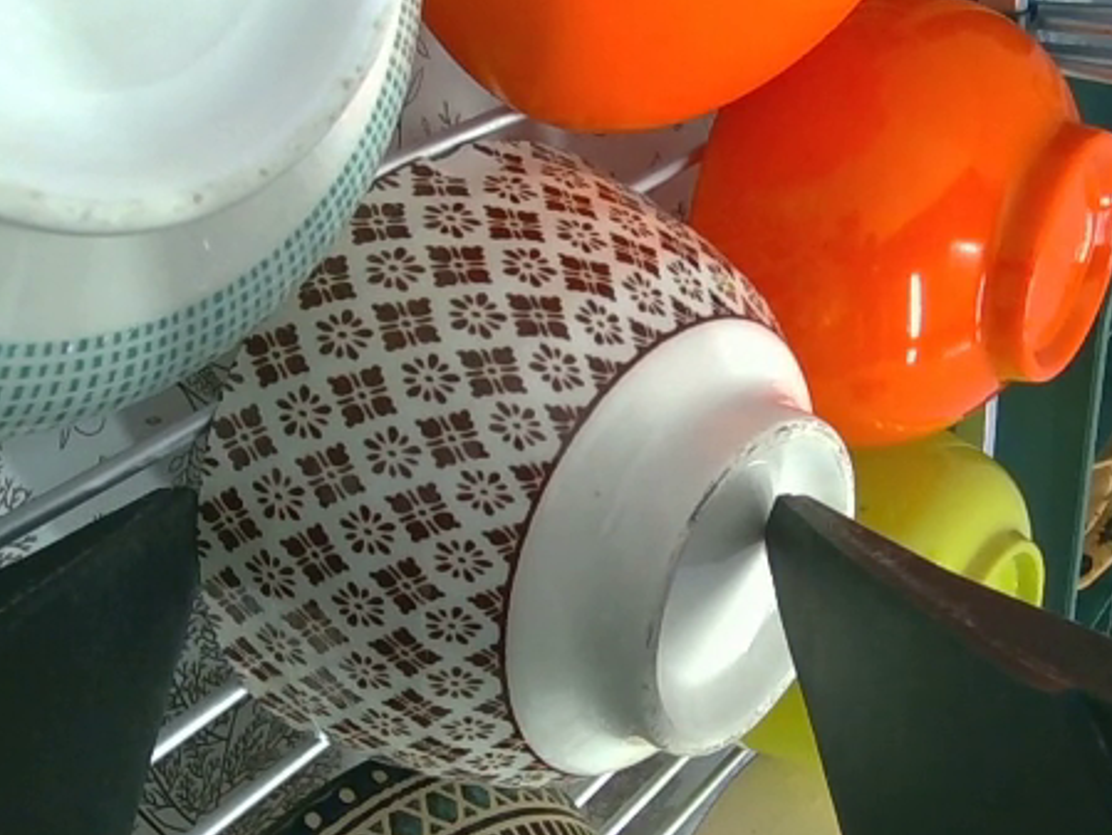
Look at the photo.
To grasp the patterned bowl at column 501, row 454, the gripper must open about eight centimetres.
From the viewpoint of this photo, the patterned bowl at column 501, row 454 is twelve centimetres away.
